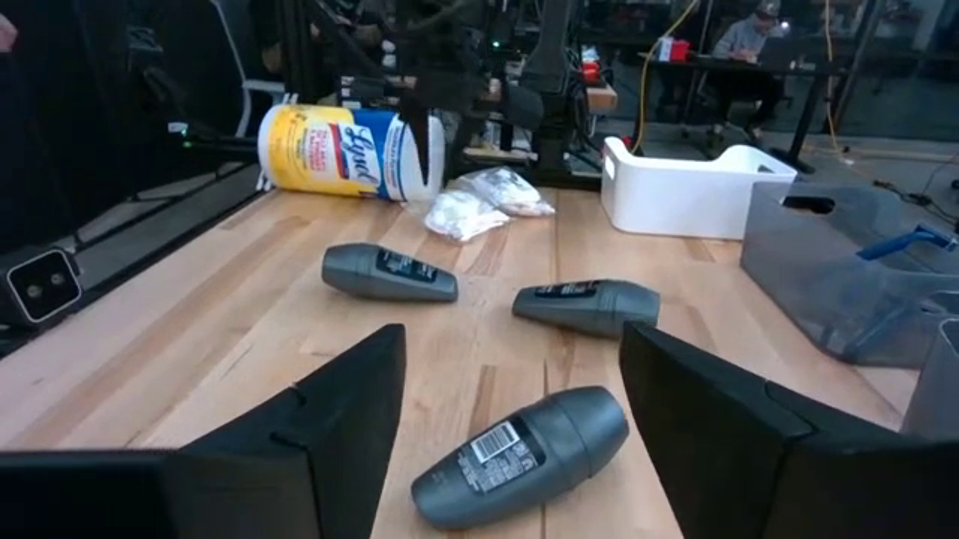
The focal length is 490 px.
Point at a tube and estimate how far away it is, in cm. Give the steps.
Position in the image: (522, 440)
Opposite edges: (500, 421), (541, 504)
Span in pixels = √((541 - 500)² + (504 - 421)²) = 93 px
Real span ≈ 4.3 cm
Depth = focal length × real span / span in pixels = 490 × 4.3 / 93 = 22.7 cm
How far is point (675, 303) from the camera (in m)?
0.428
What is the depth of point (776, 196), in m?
0.481
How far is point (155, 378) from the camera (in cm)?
31.3
